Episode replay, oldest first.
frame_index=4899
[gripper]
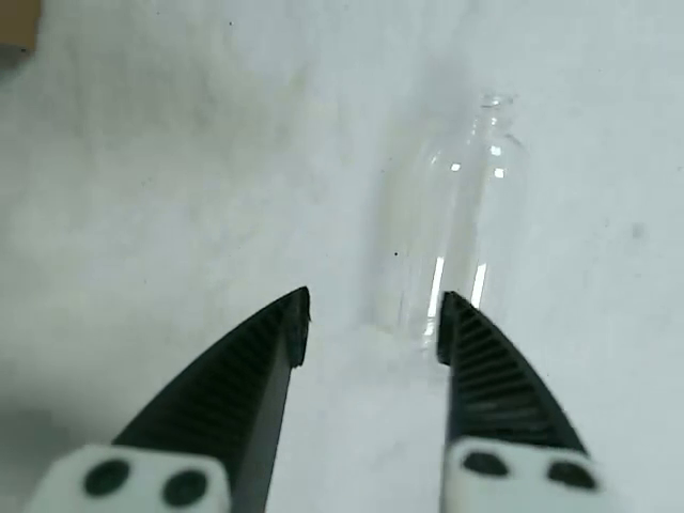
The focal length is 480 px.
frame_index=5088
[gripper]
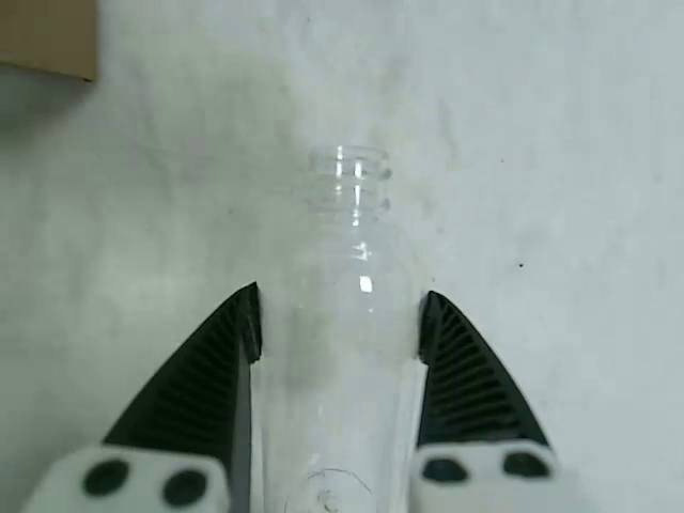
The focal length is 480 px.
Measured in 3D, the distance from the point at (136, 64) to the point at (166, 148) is 1.1 inches.
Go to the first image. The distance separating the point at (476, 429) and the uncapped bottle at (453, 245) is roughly 5.2 inches.
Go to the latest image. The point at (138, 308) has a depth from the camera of 6.9 inches.
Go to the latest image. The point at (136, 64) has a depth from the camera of 6.1 inches.
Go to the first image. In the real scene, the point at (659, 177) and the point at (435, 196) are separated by 4.0 inches, point to point.
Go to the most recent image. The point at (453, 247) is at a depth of 6.8 inches.
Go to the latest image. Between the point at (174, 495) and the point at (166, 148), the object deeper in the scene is the point at (166, 148).
